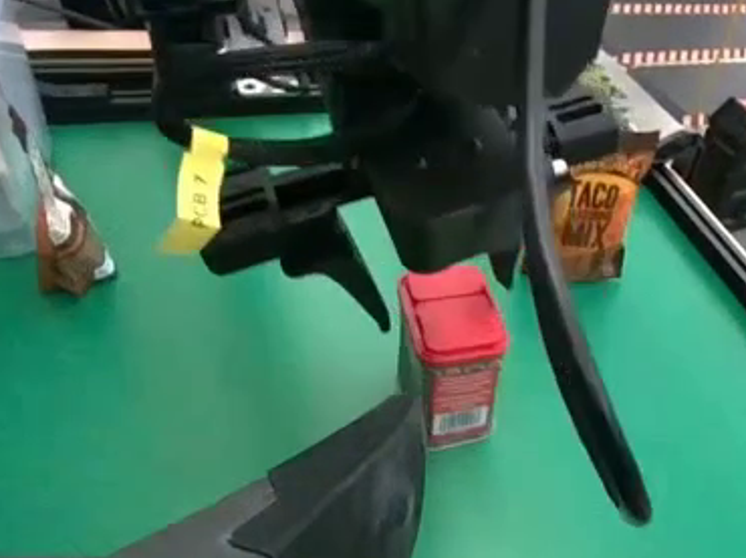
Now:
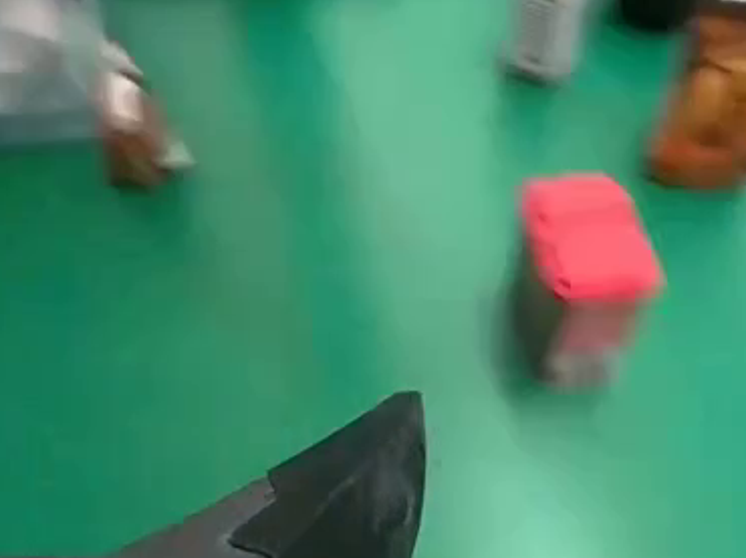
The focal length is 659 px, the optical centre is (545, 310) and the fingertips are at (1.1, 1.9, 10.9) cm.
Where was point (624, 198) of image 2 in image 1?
[484, 284]
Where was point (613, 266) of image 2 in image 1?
[474, 337]
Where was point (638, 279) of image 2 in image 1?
[495, 346]
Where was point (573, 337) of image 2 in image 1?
[445, 399]
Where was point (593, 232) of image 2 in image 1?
[457, 311]
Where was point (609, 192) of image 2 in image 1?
[472, 279]
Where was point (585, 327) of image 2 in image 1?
[454, 390]
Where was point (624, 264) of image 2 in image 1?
[483, 335]
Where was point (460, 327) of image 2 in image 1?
[353, 403]
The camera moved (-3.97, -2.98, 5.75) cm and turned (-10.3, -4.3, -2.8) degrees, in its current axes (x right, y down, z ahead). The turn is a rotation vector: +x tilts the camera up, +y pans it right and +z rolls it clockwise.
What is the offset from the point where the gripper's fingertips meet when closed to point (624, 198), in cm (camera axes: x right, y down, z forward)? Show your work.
Match in image 1: (484, 284)
Lens distortion: small
Without the rotation = (484, 284) rotated by (10.3, 4.3, 2.8) degrees = (537, 162)
Disparity in x = 537 - 624 = -87 px
Pixels from centre = 537 - 545 = -8 px
Depth = (focal length · move right - pixels from centre · move ahead) / disparity = (659 · (-3.97) - (-8) · 5.75) / (-87) = (-2616.23 - (-46)) / (-87) = -2570.23 / (-87) = 29.5 cm
Right of the camera = (x - centre x) · depth / focal length = (624 - 545) · 29.5 / 659 = 3.5 cm
Down from the camera = (y - centre y) · depth / focal length = (198 - 310) · 29.5 / 659 = -5.0 cm
Offset = (right, down, depth) - fingertips = (3.5, -5.0, 29.5) - (1.1, 1.9, 10.9) = (2.4, -6.9, 18.6) cm
Between the fingers? no
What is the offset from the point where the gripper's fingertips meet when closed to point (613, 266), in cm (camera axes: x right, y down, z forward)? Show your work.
Match in image 1: (474, 337)
Lens distortion: small
Without the rotation = (474, 337) rotated by (10.3, 4.3, 2.8) degrees = (525, 216)
Disparity in x = 525 - 613 = -88 px
Pixels from centre = 525 - 545 = -20 px
Depth = (focal length · move right - pixels from centre · move ahead) / disparity = (659 · (-3.97) - (-20) · 5.75) / (-88) = (-2616.23 - (-115)) / (-88) = -2501.23 / (-88) = 28.4 cm
Right of the camera = (x - centre x) · depth / focal length = (613 - 545) · 28.4 / 659 = 2.9 cm
Down from the camera = (y - centre y) · depth / focal length = (266 - 310) · 28.4 / 659 = -1.9 cm
Offset = (right, down, depth) - fingertips = (2.9, -1.9, 28.4) - (1.1, 1.9, 10.9) = (1.8, -3.8, 17.5) cm
Between the fingers? no
